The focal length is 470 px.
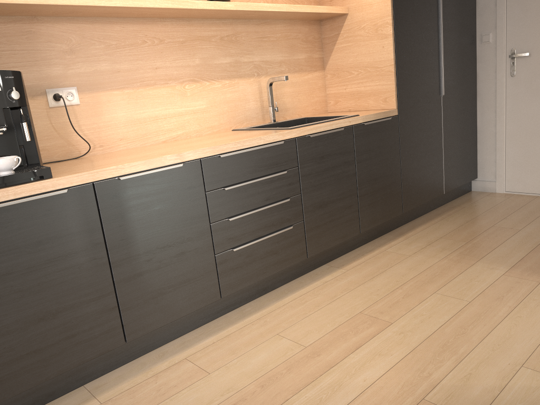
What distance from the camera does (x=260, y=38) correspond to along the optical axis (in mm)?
3040

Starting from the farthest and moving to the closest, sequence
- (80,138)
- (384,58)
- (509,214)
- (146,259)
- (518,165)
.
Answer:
(518,165)
(509,214)
(384,58)
(80,138)
(146,259)

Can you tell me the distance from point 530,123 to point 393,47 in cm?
145

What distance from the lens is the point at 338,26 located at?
10.8 feet

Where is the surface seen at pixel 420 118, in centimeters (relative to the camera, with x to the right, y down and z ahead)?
(108, -60, 335)

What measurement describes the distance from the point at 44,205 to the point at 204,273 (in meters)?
0.79

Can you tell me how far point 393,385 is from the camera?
168cm

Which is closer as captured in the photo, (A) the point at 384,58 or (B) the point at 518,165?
(A) the point at 384,58

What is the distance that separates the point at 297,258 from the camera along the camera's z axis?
261cm

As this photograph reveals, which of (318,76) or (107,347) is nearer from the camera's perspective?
(107,347)

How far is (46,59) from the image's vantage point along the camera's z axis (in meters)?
2.18

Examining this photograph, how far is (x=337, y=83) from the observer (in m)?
3.43

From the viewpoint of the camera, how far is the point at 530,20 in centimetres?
351

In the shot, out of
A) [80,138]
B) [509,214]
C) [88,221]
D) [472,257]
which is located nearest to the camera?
[88,221]

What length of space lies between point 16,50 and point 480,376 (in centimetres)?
233

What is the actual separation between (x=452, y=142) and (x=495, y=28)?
0.96 metres

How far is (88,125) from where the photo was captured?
234cm

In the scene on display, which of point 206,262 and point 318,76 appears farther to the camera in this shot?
point 318,76

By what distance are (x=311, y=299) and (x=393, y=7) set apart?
1933 mm

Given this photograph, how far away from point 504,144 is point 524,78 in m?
0.54

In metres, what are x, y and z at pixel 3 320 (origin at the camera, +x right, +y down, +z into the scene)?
(-0.92, 0.41, 1.62)

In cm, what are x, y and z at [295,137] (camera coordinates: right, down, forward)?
(13, -35, 251)

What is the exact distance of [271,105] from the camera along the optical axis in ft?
9.95
